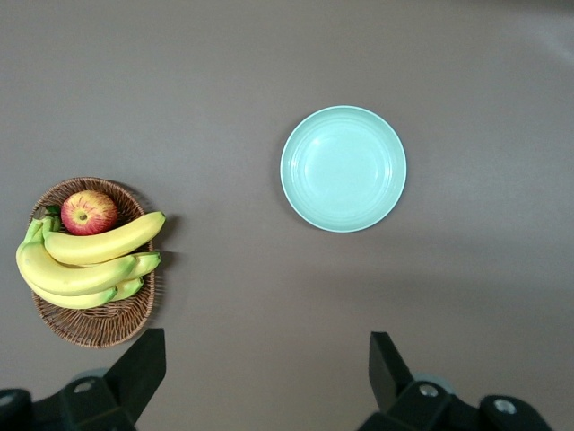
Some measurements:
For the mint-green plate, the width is 20 cm.
